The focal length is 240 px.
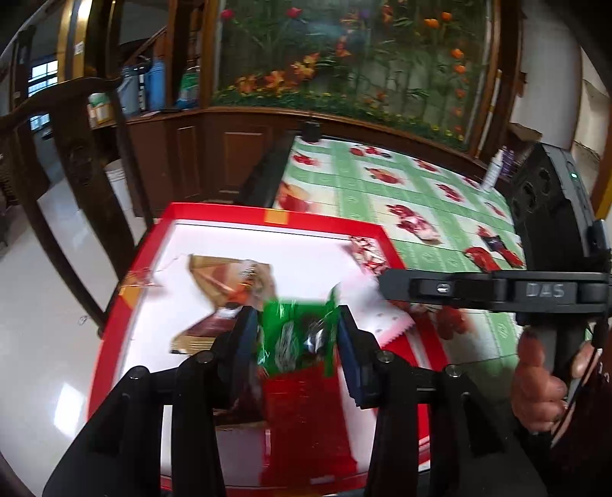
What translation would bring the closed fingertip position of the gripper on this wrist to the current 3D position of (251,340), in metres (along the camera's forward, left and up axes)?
(-0.025, 0.020, -0.008)

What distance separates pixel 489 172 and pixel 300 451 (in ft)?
3.167

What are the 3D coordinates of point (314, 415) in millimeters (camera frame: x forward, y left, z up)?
(122, -12, -104)

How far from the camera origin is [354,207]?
374mm

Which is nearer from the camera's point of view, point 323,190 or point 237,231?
point 237,231

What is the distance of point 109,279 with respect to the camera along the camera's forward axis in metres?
1.048

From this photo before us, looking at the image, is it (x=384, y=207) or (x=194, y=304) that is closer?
(x=194, y=304)

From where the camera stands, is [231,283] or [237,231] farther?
[237,231]

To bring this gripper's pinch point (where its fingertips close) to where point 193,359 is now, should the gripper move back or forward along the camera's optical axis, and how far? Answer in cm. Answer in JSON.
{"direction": "back", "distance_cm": 5.8}

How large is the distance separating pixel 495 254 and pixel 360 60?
1.291 metres

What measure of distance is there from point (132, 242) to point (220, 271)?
50.9 cm

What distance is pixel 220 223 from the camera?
26.1 cm

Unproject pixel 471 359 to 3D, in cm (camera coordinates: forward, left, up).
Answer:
(17.9, -18.9, -11.6)

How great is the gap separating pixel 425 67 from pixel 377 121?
1.757 feet

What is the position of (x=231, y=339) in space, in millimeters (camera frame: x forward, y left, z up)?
(93, 27, -38)

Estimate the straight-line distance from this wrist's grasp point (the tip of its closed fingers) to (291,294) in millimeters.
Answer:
81

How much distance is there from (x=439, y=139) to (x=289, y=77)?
40.85 inches

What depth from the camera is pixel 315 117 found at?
1.174 metres

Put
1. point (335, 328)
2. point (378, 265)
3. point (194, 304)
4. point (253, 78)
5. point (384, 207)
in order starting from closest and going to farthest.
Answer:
point (335, 328) → point (194, 304) → point (378, 265) → point (384, 207) → point (253, 78)

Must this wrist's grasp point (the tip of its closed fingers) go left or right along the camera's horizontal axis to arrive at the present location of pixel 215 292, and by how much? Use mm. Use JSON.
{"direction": "left", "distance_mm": 52}

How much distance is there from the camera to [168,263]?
20.8 centimetres

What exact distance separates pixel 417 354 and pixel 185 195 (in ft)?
5.135

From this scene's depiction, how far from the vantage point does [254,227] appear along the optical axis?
0.880 ft

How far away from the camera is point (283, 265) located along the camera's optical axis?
237 mm

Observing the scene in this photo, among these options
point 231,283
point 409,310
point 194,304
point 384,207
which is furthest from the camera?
point 384,207

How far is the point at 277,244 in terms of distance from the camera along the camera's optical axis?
259mm

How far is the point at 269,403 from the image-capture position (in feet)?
0.406
